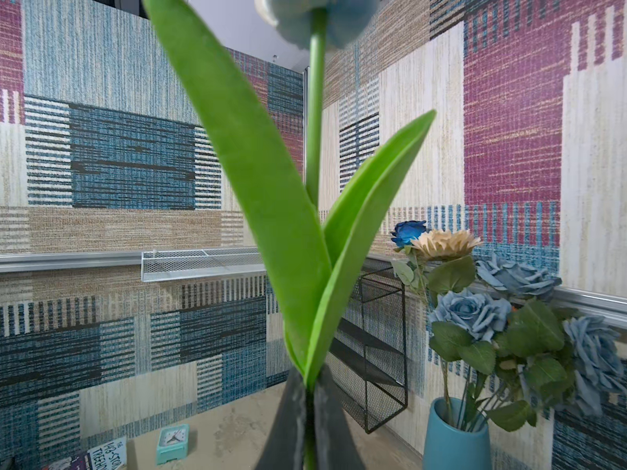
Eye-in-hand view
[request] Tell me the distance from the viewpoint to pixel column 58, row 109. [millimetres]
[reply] Roughly 557 millimetres.
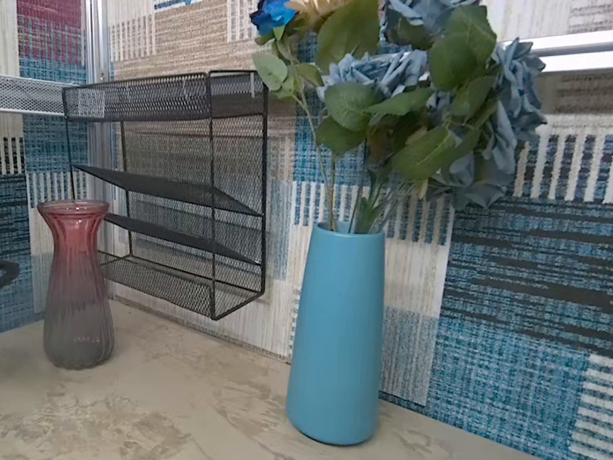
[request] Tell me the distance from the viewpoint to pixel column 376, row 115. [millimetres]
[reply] Roughly 438 millimetres.
